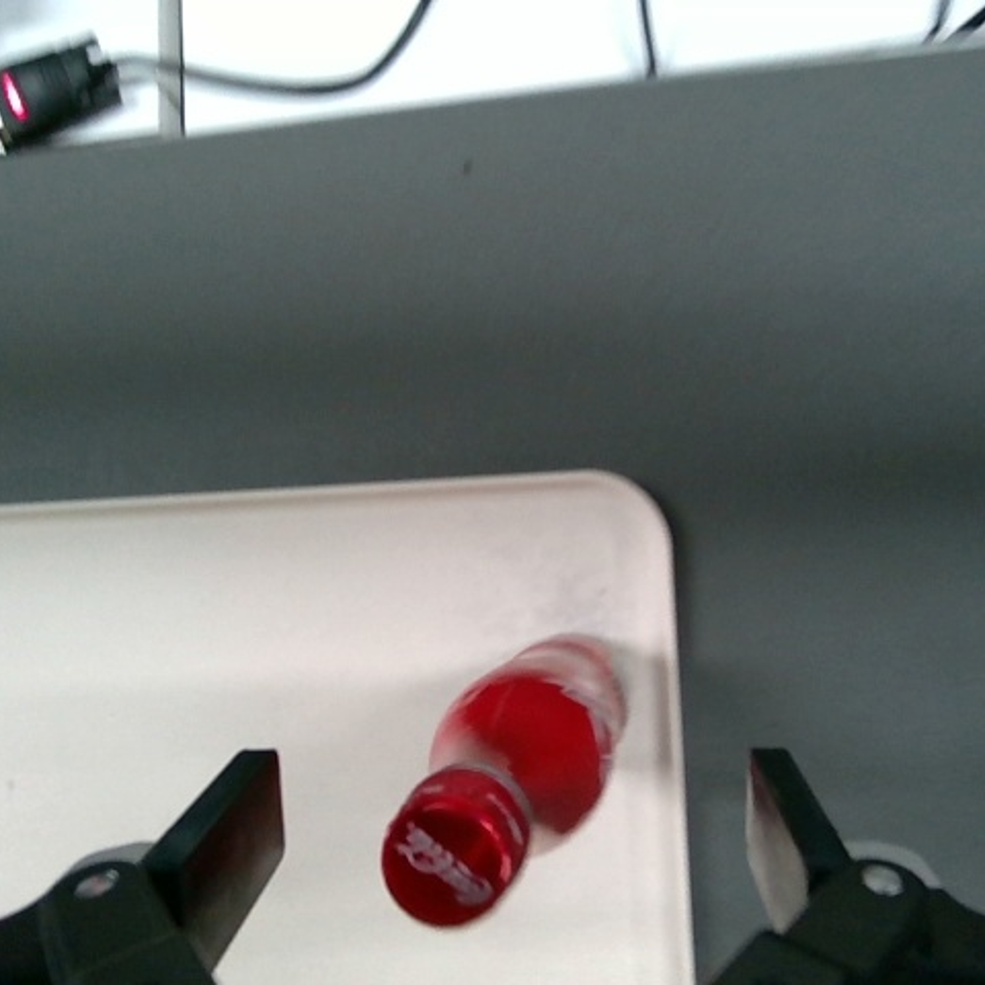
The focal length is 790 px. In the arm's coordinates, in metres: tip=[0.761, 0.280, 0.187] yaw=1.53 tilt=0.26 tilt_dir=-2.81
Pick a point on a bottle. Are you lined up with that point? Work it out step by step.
Bottle: at (509, 842)
Going straight down, the gripper lands at: (546, 708)
Gap right in the image ≈ -0.003 m
Gap up in the image ≈ -0.020 m
Image right, in the arm's axes = (cos(yaw), sin(yaw)) = (cos(1.53), sin(1.53)) = (0.041, 0.999)
Image up, in the arm's axes = (-sin(yaw), cos(yaw)) = (-0.999, 0.041)
Move = gap right * image right + gap up * image up = -0.003 * (0.041, 0.999) + (-0.020) * (-0.999, 0.041) = (0.020, -0.004) m
Target = tip + move = (0.761, 0.280) + (0.020, -0.004) = (0.781, 0.276) m
Length of the move = sqrt(0.020^2 + (-0.004)^2) = 0.02040 m
Lined up (within 0.02 m)? 0.02040 >= 0.02, so no
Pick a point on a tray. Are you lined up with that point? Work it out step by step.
Tray: at (200, 639)
Going straight down, the gripper lands at: (546, 708)
Gap right in the image ≈ -0.173 m
Gap up in the image ≈ 0.013 m
Image right, in the arm's axes = (cos(yaw), sin(yaw)) = (cos(1.53), sin(1.53)) = (0.041, 0.999)
Image up, in the arm's axes = (-sin(yaw), cos(yaw)) = (-0.999, 0.041)
Move = gap right * image right + gap up * image up = -0.173 * (0.041, 0.999) + 0.013 * (-0.999, 0.041) = (-0.020, -0.172) m
Target = tip + move = (0.761, 0.280) + (-0.020, -0.172) = (0.741, 0.108) m
Length of the move = sqrt((-0.020)^2 + (-0.172)^2) = 0.173 m
Lined up (within 0.02 m)? 0.173 >= 0.02, so no
